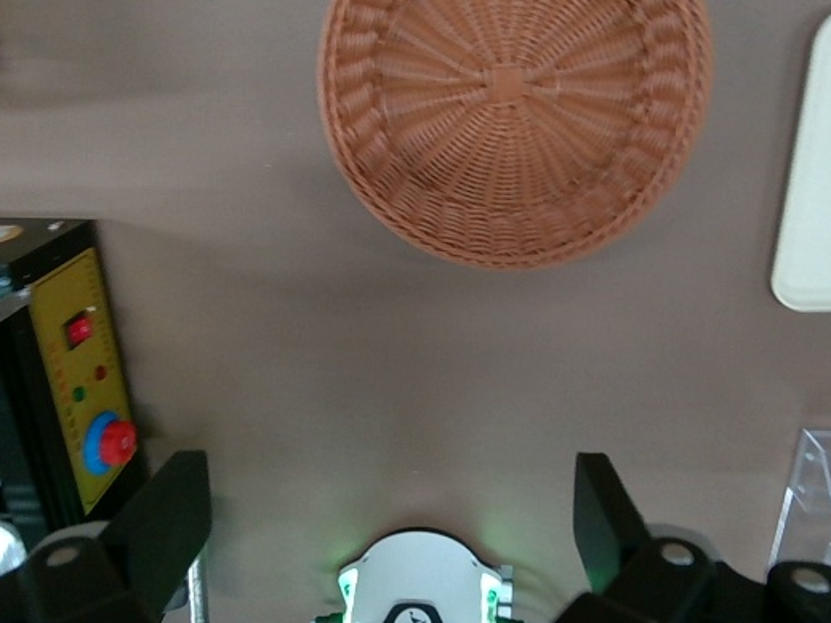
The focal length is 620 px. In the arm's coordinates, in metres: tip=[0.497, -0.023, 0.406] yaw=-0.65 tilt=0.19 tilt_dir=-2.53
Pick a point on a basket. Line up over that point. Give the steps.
Basket: at (514, 69)
Going straight down, the gripper lands at: (451, 168)
Error right in the image ≈ 0.052 m
Error up in the image ≈ 0.081 m
Image right, in the arm's axes = (cos(yaw), sin(yaw)) = (cos(-0.65), sin(-0.65)) = (0.796, -0.605)
Image up, in the arm's axes = (-sin(yaw), cos(yaw)) = (0.605, 0.796)
Move = error right · image right + error up · image up = 0.052 · (0.796, -0.605) + 0.081 · (0.605, 0.796) = (0.090, 0.033) m
Target = tip + move = (0.497, -0.023) + (0.090, 0.033) = (0.587, 0.010) m
Length of the move = √(0.090² + 0.033²) = 0.096 m
Lined up before moving (within 0.02 m)? 0.096 ≥ 0.02, so no
